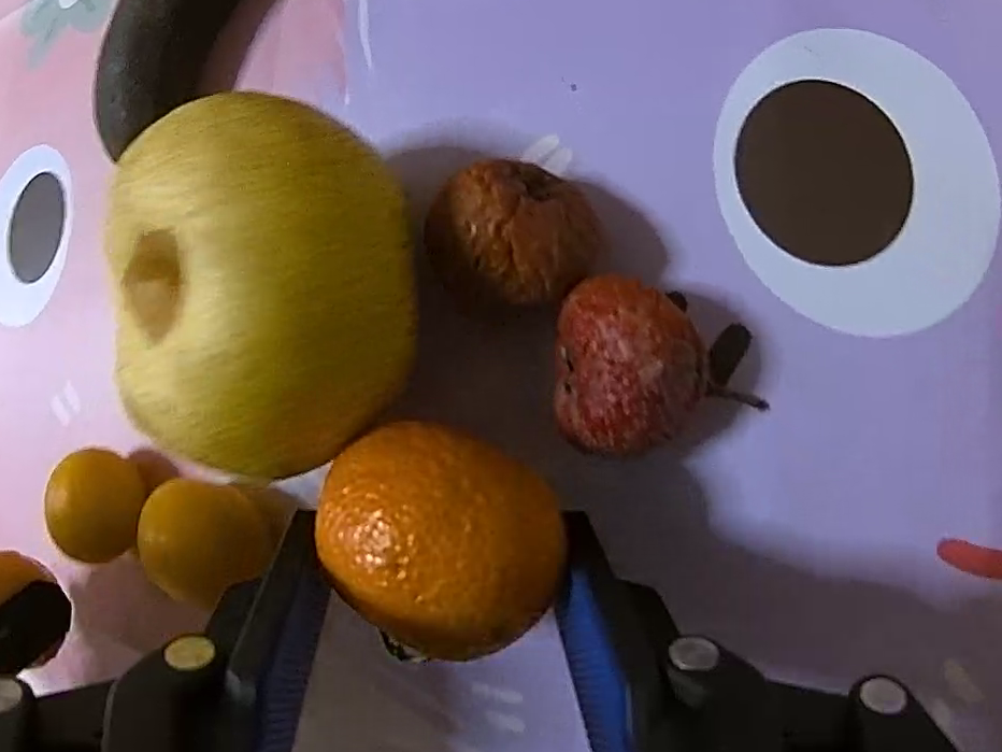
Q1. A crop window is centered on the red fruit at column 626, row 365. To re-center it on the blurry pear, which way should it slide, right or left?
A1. Left

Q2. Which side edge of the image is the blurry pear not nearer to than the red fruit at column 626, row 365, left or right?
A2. Right

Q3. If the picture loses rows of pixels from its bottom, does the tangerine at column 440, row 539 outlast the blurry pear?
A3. No

